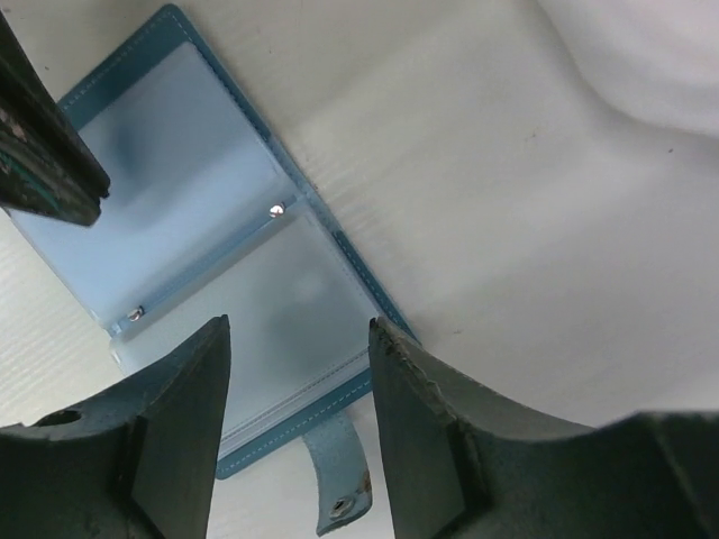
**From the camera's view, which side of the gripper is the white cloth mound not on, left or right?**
left

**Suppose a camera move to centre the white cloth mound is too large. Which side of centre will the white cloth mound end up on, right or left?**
left

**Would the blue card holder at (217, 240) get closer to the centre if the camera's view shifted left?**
yes

